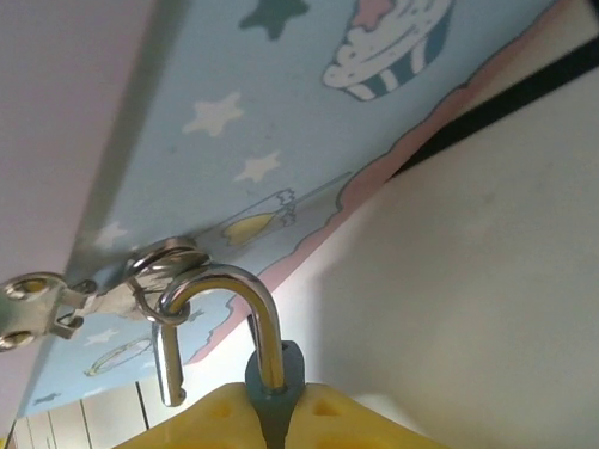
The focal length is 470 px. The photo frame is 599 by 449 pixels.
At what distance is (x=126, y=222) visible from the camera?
62 millimetres

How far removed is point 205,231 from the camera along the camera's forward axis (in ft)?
0.245

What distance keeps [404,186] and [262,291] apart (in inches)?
1.32

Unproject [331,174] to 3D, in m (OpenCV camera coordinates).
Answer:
(0.005, -0.008, 0.079)

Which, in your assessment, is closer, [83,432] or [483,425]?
[483,425]

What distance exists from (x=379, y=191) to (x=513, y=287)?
3.0cm

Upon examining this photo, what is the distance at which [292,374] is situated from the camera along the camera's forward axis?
0.292ft

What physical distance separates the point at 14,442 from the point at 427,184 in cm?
57.4

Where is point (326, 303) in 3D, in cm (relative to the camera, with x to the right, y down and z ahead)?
(0.6, 1.8, 10.9)

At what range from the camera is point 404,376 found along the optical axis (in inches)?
3.72

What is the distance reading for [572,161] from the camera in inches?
2.74

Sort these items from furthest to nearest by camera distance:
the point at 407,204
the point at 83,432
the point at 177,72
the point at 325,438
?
the point at 83,432, the point at 407,204, the point at 325,438, the point at 177,72

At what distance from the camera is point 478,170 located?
0.261 ft

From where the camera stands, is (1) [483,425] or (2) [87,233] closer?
(2) [87,233]

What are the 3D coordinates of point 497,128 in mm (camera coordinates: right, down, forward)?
(31, -15, 77)

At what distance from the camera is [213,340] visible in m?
0.135

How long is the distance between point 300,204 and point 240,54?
0.039m

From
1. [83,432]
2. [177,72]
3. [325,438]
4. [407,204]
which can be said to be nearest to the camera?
[177,72]

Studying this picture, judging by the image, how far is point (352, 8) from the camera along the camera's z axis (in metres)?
0.050

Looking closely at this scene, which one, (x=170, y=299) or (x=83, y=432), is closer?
(x=170, y=299)

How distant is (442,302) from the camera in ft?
0.284

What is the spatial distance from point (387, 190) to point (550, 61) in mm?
34

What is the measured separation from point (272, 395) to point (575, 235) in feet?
0.179
